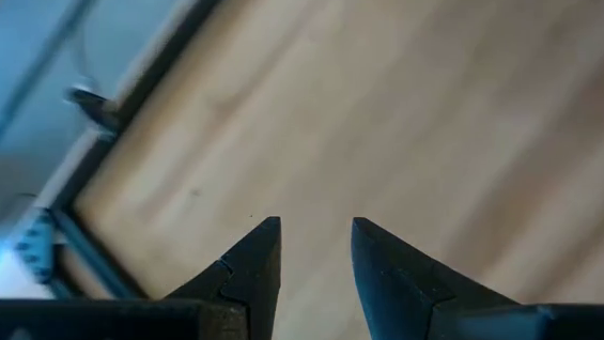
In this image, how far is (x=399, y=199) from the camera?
308mm

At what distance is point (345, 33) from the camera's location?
338mm

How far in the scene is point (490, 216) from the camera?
28.9 cm

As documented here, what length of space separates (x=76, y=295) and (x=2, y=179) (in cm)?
168.6

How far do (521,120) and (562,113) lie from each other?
30 mm

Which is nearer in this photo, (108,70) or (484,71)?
(484,71)

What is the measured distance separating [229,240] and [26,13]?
79.20 inches

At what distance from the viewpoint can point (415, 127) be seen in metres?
0.312

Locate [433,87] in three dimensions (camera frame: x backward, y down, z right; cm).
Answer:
(-31.3, -7.4, 11.7)

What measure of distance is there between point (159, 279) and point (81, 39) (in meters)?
1.630

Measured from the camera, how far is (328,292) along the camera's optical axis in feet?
1.028

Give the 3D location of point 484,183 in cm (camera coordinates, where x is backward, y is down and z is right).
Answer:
(-29.3, 1.1, 15.2)

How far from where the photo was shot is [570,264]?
0.272 m

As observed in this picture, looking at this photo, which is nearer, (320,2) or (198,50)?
(320,2)

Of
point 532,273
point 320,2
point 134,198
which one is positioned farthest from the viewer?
point 134,198

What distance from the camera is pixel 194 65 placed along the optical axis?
37.5cm

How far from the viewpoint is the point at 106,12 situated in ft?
4.993

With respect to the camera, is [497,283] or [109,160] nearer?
[497,283]

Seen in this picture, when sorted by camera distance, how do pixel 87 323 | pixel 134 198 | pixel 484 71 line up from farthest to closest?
1. pixel 134 198
2. pixel 484 71
3. pixel 87 323

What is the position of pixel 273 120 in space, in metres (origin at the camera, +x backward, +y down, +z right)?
(-0.346, -0.050, -0.029)

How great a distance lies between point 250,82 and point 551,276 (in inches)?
12.32

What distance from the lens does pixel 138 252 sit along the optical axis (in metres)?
0.366

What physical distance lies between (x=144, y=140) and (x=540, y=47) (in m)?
0.391
